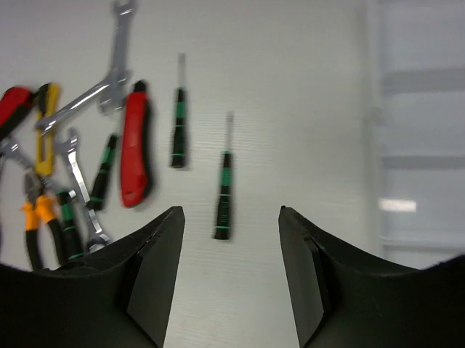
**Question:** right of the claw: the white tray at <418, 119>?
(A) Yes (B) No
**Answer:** A

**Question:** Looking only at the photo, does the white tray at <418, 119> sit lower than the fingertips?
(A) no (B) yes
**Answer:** A

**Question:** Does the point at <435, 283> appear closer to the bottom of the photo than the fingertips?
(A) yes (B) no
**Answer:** A

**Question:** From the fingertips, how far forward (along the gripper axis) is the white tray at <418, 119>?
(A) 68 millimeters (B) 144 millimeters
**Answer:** B

